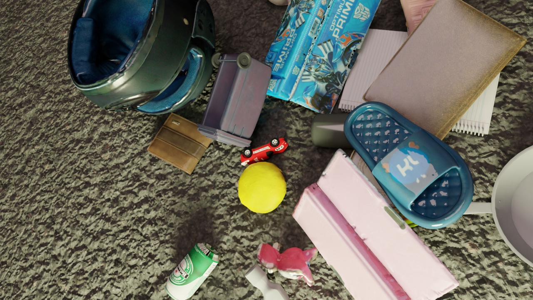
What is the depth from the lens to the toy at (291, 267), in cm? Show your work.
Edges: (258, 247), (316, 254)
True size across the line of sight ≈ 9.8 cm
Size in the image = √((316 - 258)² + (254 - 247)²) = 58 px
Focal length ≈ 380 px
Depth = focal length × true size / size in the image = 380 × 9.8 / 58 = 64.2 cm
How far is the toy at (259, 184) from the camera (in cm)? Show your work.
Edges: (261, 161), (261, 213)
True size across the line of sight ≈ 9.4 cm
Size in the image = 213 - 161 = 52 px
Depth = focal length × true size / size in the image = 380 × 9.4 / 52 = 68.7 cm
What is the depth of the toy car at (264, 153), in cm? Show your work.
Edges: (240, 161), (287, 142)
True size across the line of sight ≈ 9.4 cm
Size in the image = √((287 - 240)² + (161 - 142)²) = 51 px
Depth = focal length × true size / size in the image = 380 × 9.4 / 51 = 70.0 cm
